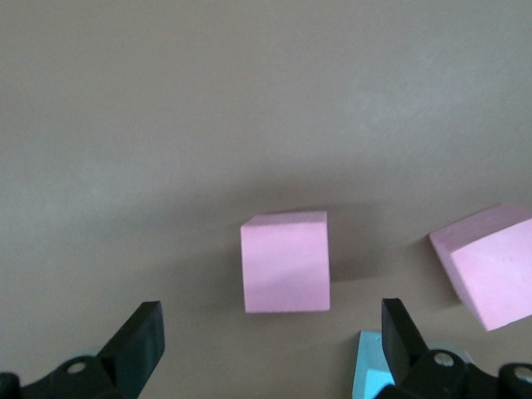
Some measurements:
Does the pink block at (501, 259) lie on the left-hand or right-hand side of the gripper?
right

